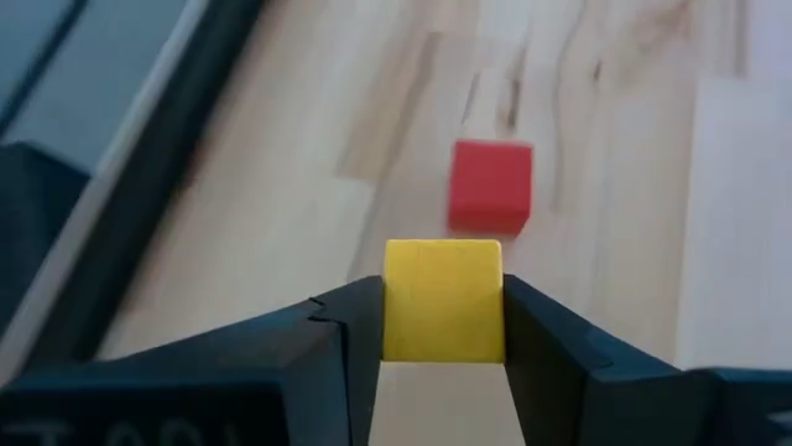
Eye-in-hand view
Q: Not the length, the width: how wide is the small squarish yellow block @ <443, 273>? Round it. Reply in plain English.
A: Around 1 inch across.
Q: quick check: the small red block @ <490, 171> or the small squarish yellow block @ <443, 273> closer to cam? Reply in plain English.
A: The small squarish yellow block is the nearer one.
Q: Measure the width of the small red block @ <490, 171> from the image. Round it. Reply in plain English.
A: It's about 1 inch across.
